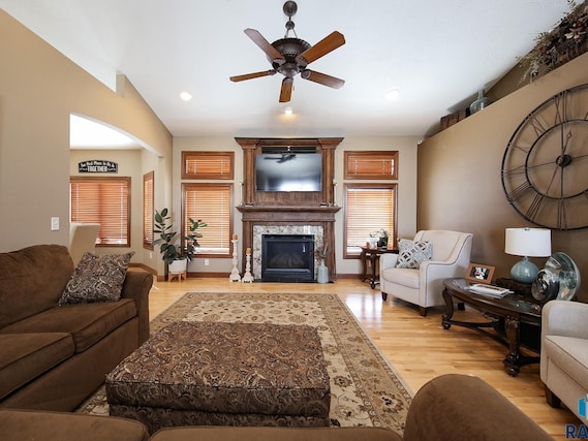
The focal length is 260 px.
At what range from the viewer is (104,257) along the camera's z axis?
88.2 inches

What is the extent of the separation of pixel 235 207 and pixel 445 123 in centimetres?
391

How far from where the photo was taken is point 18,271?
1.79 m

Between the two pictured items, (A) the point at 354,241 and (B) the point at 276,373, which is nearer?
(B) the point at 276,373

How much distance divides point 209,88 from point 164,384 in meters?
3.79

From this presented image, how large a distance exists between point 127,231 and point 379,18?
606 centimetres

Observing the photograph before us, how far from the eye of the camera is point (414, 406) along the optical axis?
2.92 feet

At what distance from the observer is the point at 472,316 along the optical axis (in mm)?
3366

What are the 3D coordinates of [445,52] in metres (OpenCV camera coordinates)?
(1.77, -1.98, 3.21)

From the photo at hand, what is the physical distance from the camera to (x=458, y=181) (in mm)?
4021

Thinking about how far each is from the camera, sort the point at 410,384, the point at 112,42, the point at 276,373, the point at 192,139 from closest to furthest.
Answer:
1. the point at 276,373
2. the point at 410,384
3. the point at 112,42
4. the point at 192,139

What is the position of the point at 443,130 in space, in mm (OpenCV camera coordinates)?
(2406, -1454, 4417)

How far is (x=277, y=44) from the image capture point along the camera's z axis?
7.76ft

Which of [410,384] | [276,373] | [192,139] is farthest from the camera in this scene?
[192,139]

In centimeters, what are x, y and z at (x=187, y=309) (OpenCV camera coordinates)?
(-137, 114, 333)

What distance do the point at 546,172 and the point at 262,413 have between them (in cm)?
330

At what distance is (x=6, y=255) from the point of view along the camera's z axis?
1.83m

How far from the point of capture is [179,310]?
3.29 meters

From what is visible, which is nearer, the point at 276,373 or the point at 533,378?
the point at 276,373

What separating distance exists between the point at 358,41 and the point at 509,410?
3.48 meters

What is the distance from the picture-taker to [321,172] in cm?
507

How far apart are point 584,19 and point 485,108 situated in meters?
1.17
